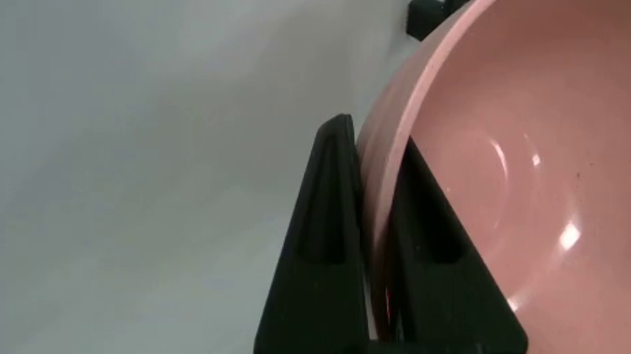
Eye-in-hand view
Along the camera's viewing axis, the spot at 372,0 is 18.4 cm out.
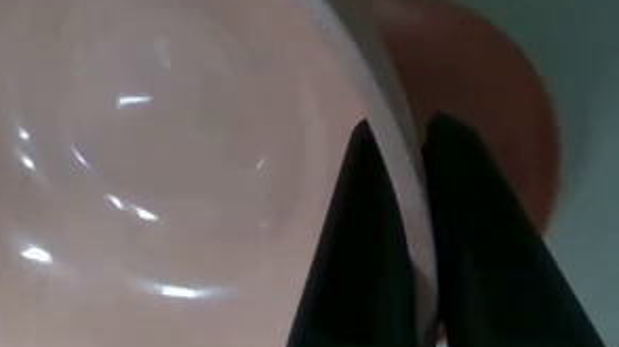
Along the camera's viewing axis, the spot at 594,104 is 23.7 cm out.
